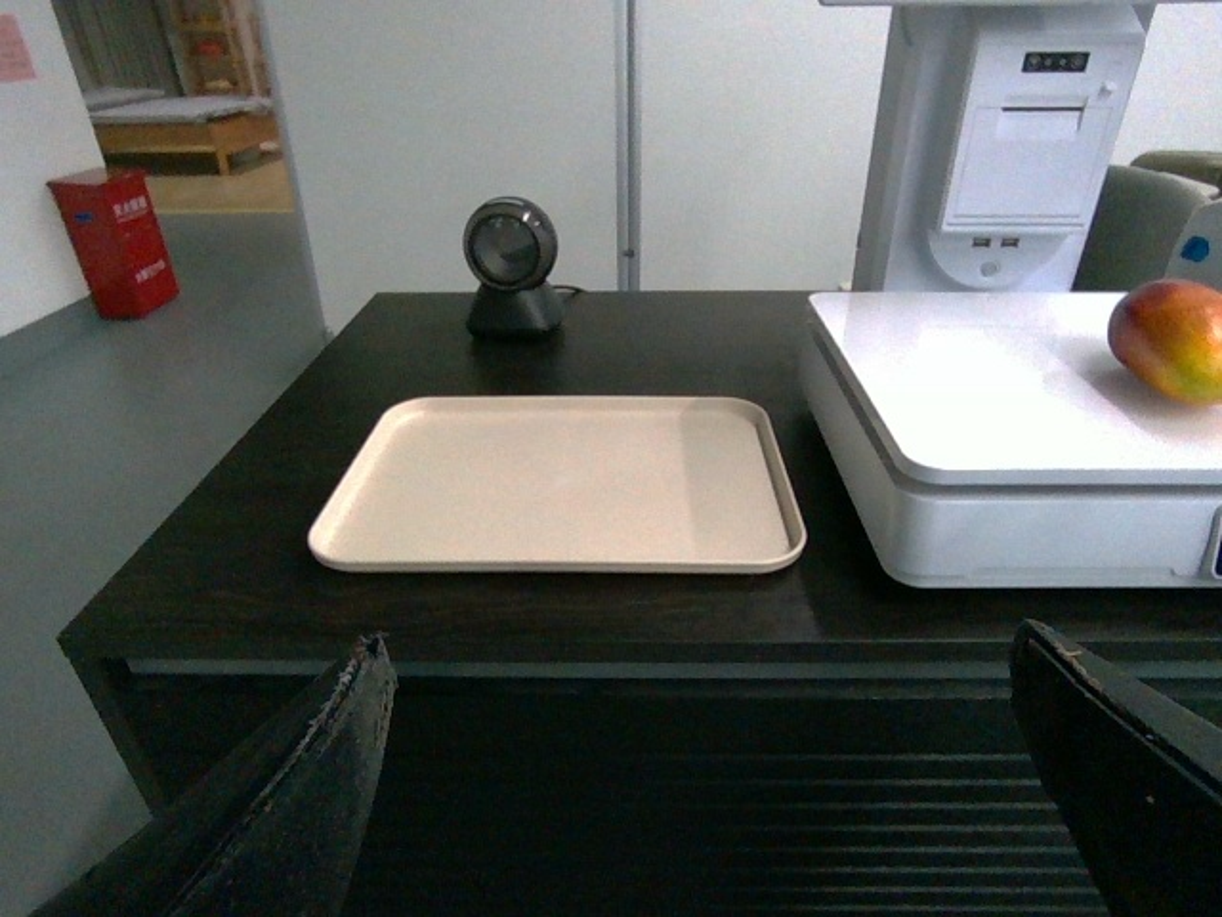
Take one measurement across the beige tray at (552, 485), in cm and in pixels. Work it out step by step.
Real span ≈ 30.3 cm
Opposite edges: (338, 485), (789, 485)
Apparent span = 789 - 338 = 451 px
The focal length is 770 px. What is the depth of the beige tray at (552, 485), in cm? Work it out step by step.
Depth = focal length * real span / apparent span = 770 * 30.3 / 451 = 51.7 cm
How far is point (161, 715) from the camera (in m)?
0.439
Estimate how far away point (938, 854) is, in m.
0.473
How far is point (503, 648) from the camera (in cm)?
40.6
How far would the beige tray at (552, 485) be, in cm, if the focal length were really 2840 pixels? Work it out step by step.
Depth = focal length * real span / apparent span = 2840 * 30.3 / 451 = 190.8 cm
